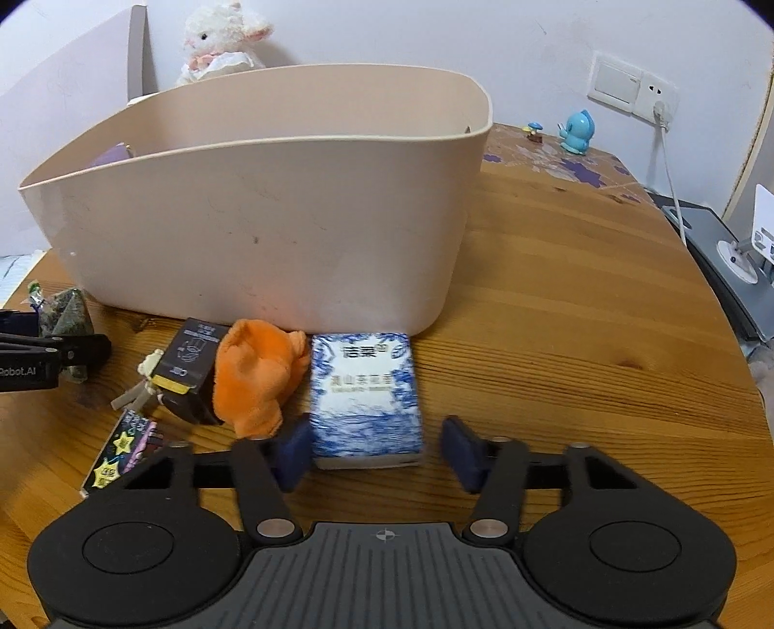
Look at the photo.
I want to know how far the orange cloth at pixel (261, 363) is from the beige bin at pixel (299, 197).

approx 7.5 cm

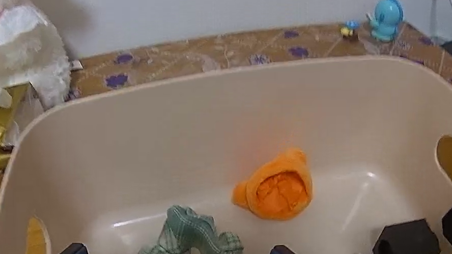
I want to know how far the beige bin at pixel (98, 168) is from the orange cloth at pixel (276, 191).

approx 13.8 cm

